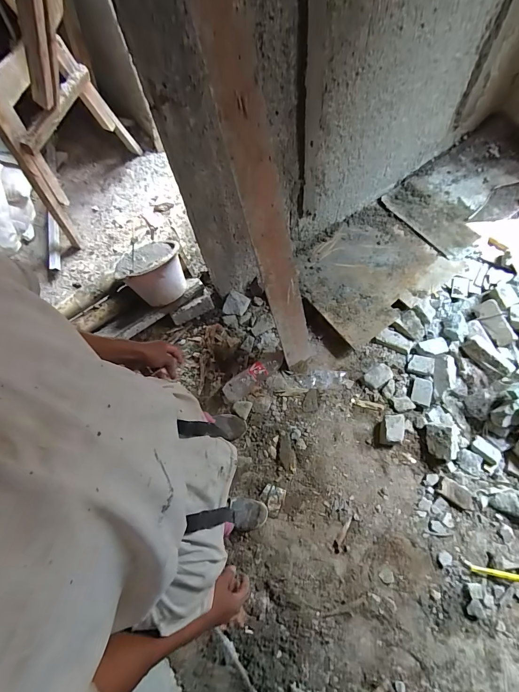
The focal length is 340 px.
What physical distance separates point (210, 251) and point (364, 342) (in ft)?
2.537

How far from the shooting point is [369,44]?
1104 mm

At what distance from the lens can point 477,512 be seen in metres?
1.305

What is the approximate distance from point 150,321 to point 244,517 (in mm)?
922

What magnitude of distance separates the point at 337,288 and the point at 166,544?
4.757 ft

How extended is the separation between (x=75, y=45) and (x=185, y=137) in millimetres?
1888

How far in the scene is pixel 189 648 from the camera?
3.785 feet

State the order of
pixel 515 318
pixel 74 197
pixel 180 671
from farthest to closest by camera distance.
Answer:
pixel 74 197 → pixel 515 318 → pixel 180 671

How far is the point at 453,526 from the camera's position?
1.284 metres

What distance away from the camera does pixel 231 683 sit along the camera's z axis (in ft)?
3.691

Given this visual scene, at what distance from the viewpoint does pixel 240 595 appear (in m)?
0.591

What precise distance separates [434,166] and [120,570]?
2332 mm

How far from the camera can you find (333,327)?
1.565 metres

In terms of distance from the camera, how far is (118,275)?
148.6 cm

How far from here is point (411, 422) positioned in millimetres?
1441

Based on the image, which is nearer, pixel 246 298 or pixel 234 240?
pixel 234 240

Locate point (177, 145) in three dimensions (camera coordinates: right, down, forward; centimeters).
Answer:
(-23.3, -56.8, 96.8)

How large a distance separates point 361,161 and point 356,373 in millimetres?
958

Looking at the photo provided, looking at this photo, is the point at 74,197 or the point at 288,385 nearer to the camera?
the point at 288,385

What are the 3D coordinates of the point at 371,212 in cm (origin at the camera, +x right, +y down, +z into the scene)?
(60.7, -72.4, 185.2)

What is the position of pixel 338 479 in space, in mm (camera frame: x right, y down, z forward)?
(308, 524, 1334)

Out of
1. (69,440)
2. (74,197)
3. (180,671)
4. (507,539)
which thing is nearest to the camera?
(69,440)

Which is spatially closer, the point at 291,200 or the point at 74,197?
the point at 291,200
